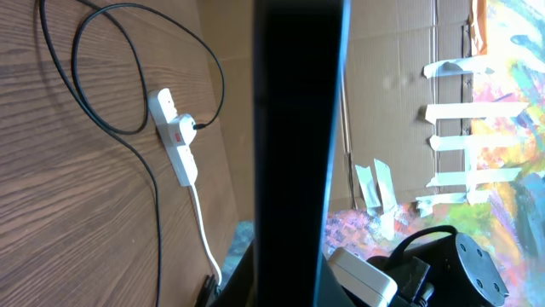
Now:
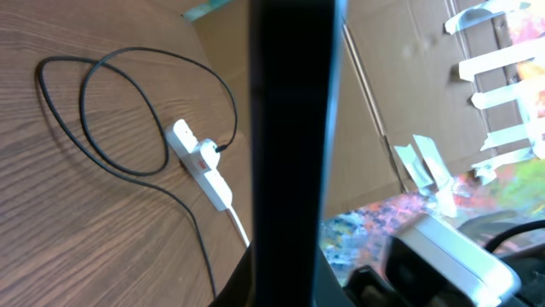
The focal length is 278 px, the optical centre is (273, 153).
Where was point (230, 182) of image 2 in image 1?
[198, 161]
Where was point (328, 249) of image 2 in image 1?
hidden
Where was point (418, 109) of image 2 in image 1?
[384, 137]
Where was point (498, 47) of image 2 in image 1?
[461, 100]
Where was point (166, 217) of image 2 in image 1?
[132, 179]
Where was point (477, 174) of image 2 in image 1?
[418, 206]
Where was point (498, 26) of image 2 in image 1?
[465, 83]
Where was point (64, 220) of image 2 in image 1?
[36, 156]
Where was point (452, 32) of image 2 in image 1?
[428, 77]
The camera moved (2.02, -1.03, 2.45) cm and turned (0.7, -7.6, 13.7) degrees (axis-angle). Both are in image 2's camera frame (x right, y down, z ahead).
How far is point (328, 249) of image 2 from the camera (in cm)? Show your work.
Same point in image 1: hidden, so can't triangulate
Depth by eye ≈ 106.8 cm
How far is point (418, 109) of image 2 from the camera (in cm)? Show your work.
Same point in image 1: (384, 137)
Lens distortion: small
Without the rotation = (384, 137) rotated by (-0.7, 7.6, -13.7) degrees = (422, 107)
Disparity in x = 422 − 418 = 4 px, too small to triangulate
Depth by eye ≈ 90.0 cm
